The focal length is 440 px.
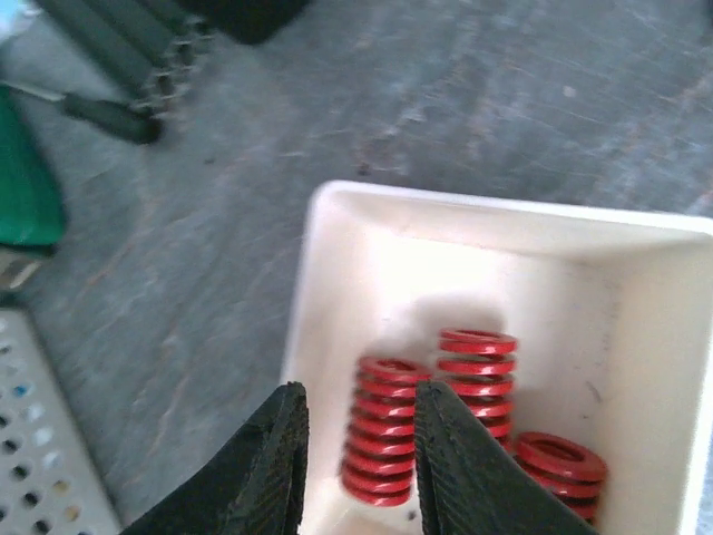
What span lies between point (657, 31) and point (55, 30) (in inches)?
14.02

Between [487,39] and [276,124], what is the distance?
0.361ft

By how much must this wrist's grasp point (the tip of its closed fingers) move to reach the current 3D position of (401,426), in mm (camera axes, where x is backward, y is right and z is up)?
(-70, 14, -25)

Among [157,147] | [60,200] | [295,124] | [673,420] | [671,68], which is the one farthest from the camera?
[60,200]

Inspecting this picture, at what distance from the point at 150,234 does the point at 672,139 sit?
0.856 ft

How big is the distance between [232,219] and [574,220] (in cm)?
17.3

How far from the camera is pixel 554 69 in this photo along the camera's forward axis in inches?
7.16

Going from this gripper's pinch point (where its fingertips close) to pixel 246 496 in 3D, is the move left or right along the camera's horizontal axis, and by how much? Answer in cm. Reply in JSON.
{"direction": "left", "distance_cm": 1.8}

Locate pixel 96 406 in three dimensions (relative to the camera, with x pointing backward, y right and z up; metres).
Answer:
(-0.262, -0.163, -0.081)

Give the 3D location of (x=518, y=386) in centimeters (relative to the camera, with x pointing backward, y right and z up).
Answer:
(-17.8, 6.4, -4.7)

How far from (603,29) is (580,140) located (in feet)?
0.153

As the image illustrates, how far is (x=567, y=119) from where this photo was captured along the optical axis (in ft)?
0.587

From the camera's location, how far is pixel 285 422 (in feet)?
0.267

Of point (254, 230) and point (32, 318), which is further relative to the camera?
point (32, 318)

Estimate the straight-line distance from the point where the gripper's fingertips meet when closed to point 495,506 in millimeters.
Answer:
44

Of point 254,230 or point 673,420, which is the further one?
point 254,230

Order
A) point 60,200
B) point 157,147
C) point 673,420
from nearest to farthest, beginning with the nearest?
point 673,420 → point 157,147 → point 60,200

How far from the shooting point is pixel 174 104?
252 millimetres

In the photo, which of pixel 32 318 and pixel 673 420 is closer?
pixel 673 420

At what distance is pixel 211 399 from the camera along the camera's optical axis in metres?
0.233

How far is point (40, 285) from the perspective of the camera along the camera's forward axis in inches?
11.16

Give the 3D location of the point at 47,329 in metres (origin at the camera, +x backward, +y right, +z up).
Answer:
(-0.280, -0.206, -0.037)

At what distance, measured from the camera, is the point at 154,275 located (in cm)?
25.1

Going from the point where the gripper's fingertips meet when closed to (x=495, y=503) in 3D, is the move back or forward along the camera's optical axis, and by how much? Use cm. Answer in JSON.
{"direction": "back", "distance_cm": 4.1}

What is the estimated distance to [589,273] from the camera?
17.2 centimetres

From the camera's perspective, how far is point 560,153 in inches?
7.05

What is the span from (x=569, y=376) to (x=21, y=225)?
29.5 cm
